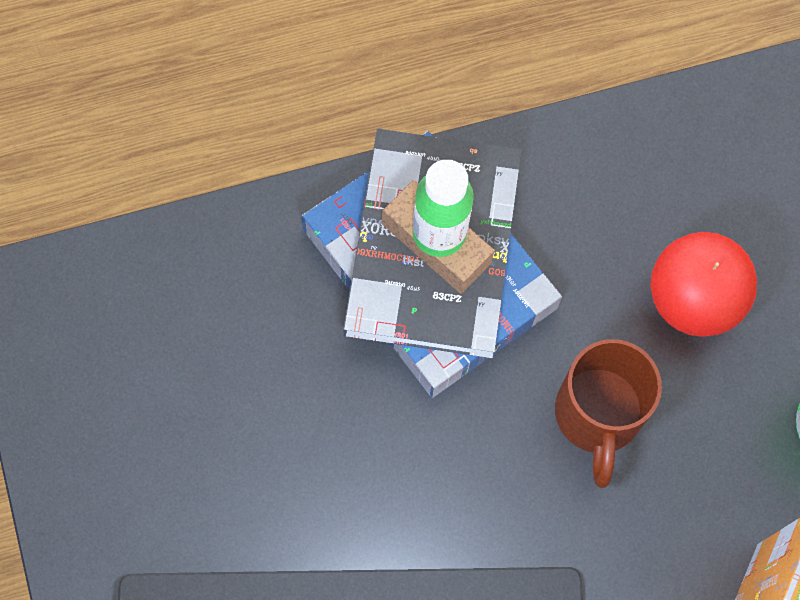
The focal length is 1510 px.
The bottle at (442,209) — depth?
~3.6 feet
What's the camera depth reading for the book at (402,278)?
~3.9 feet
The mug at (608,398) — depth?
~4.0 feet
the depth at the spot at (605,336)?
~4.1 feet
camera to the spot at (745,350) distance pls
~4.1 feet
